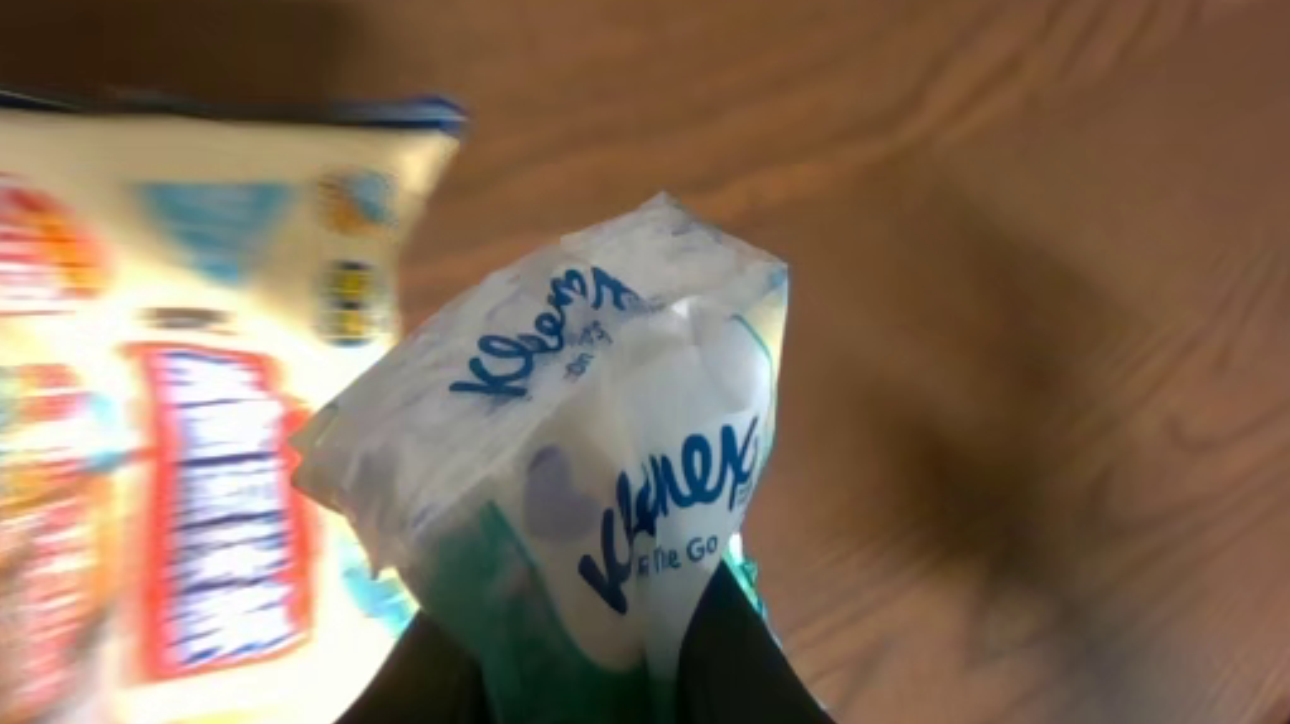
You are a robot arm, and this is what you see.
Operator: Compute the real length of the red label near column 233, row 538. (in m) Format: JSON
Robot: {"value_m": 0.072}
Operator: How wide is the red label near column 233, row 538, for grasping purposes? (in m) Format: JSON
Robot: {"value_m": 0.035}
